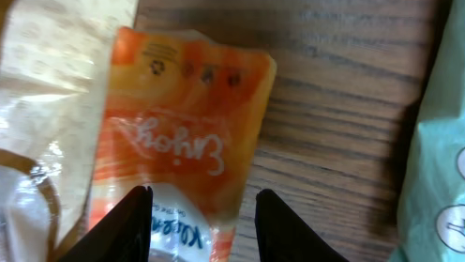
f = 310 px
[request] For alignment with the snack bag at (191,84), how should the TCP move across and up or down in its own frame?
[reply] left 4 mm, up 35 mm
